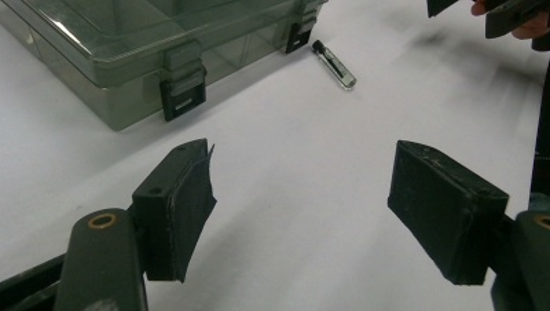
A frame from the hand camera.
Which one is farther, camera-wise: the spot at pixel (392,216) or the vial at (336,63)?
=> The vial at (336,63) lies farther out.
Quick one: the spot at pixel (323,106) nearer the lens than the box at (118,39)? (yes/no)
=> no
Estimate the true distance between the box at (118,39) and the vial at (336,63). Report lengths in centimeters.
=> Around 16.1 cm, point to point.
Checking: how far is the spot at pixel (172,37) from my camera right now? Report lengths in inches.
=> Maybe 5.5 in.
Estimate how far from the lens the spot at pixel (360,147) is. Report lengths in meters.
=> 0.199 m.
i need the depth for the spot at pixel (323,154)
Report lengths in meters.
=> Roughly 0.186 m.
